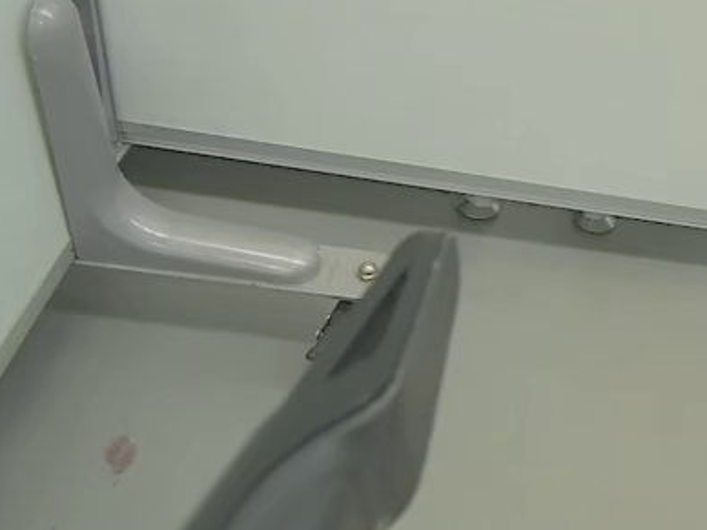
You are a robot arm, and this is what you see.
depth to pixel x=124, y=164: 84.4 cm
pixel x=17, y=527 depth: 60.4 cm
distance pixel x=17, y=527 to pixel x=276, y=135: 31.8 cm
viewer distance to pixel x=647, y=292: 74.4 cm
